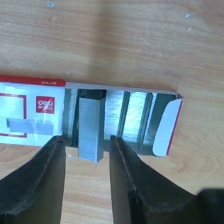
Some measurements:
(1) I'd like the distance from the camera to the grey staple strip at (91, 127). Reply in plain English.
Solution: The depth of the grey staple strip at (91, 127) is 165 millimeters.
